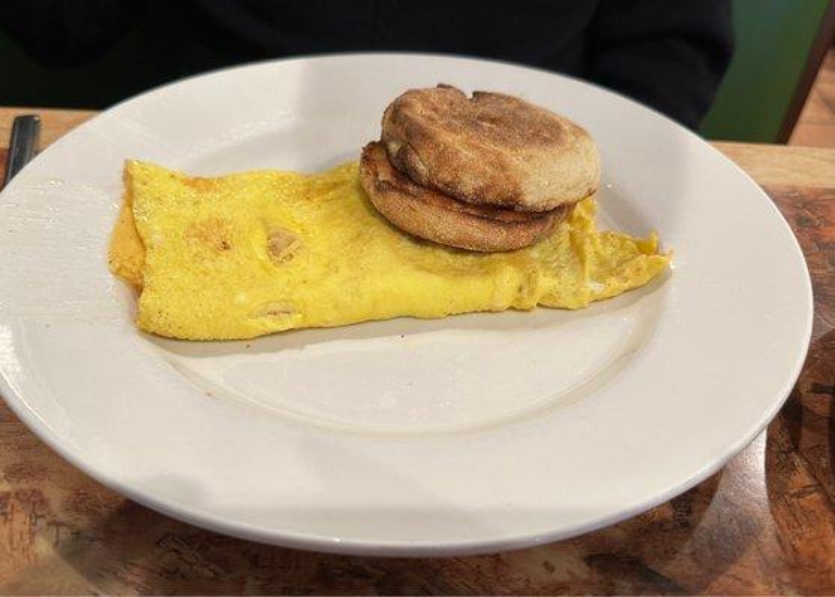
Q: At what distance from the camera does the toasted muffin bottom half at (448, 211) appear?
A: Around 46.9 cm.
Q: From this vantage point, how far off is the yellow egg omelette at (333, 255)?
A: Around 48.6 cm.
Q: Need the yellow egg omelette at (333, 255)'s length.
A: 21.5 cm.
